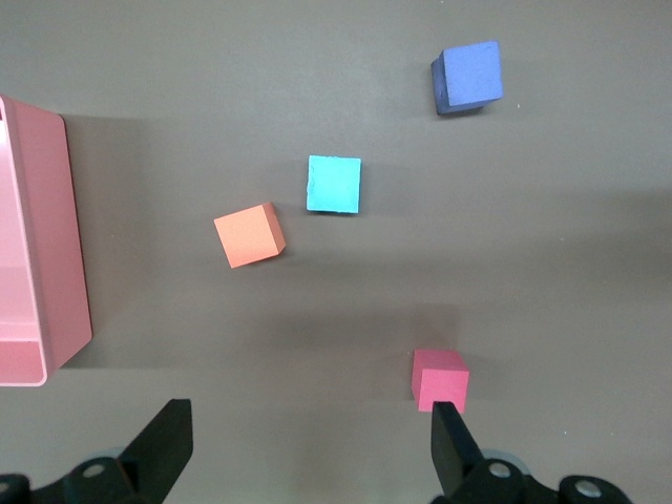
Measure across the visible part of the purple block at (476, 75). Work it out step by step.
True size: about 7.6 cm
Edges: (432, 83), (501, 72)
Apparent size = sqrt((501 - 432)^2 + (83 - 72)^2) = 70 px
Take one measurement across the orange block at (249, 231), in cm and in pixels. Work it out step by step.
True size: about 6.0 cm
Edges: (243, 210), (258, 261)
Apparent size = sqrt((258 - 243)^2 + (261 - 210)^2) = 53 px
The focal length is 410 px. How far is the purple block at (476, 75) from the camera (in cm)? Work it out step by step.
Distance from the camera = focal length * true size / apparent size = 410 * 7.6 / 70 = 44.5 cm
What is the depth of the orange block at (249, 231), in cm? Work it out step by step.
Distance from the camera = focal length * true size / apparent size = 410 * 6.0 / 53 = 46.4 cm
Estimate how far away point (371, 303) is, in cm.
54.5
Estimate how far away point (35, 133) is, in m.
0.444
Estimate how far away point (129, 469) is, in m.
0.111
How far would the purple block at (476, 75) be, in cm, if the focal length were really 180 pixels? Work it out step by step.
Distance from the camera = focal length * true size / apparent size = 180 * 7.6 / 70 = 19.5 cm
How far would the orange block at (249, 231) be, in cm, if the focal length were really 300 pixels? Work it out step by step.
Distance from the camera = focal length * true size / apparent size = 300 * 6.0 / 53 = 34.0 cm
